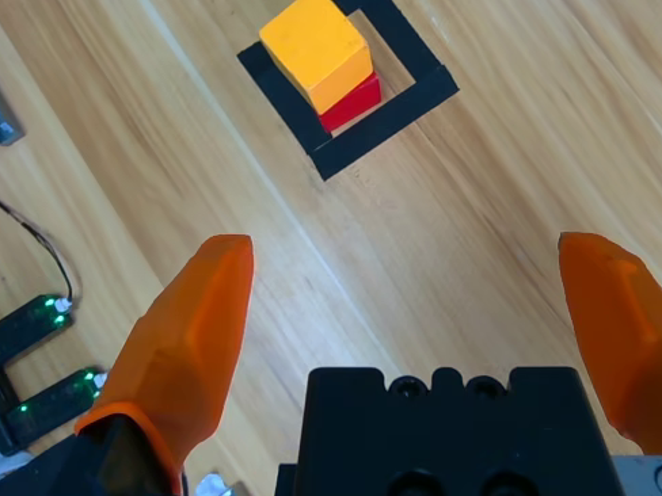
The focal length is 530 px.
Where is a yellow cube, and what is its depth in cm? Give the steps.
Location: (312, 41)
Edge pixels: (286, 10), (350, 88)
Size in the image = √((350 - 286)² + (88 - 10)²) = 101 px
Real size ≈ 5.0 cm
Depth = focal length · real size / size in the image = 530 · 5.0 / 101 = 26.2 cm
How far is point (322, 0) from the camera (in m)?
0.260
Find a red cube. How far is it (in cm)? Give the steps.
Location: (364, 96)
Edge pixels: (326, 128), (379, 85)
Size in the image = √((379 - 326)² + (128 - 85)²) = 68 px
Real size ≈ 4.1 cm
Depth = focal length · real size / size in the image = 530 · 4.1 / 68 = 32.0 cm
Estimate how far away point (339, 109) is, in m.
0.305
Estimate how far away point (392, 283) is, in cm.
32.3
